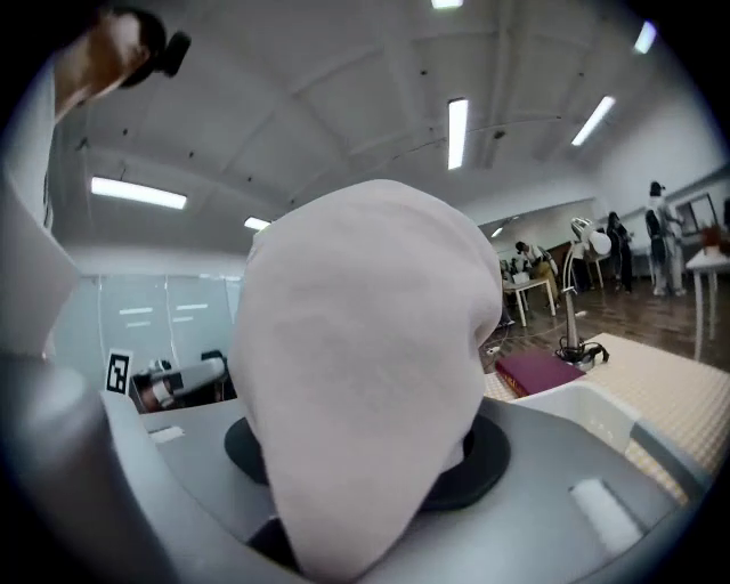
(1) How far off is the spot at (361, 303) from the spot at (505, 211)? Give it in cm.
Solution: Just about 413 centimetres.
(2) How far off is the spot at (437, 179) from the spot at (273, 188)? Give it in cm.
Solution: Just about 335 centimetres.
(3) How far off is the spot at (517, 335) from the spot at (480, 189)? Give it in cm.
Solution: Just about 287 centimetres.
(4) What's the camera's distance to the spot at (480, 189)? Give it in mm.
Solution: I'd estimate 2829 millimetres.
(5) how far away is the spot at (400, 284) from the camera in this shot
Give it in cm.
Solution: The depth is 6 centimetres.
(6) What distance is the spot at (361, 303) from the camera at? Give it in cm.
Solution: 6 centimetres from the camera.
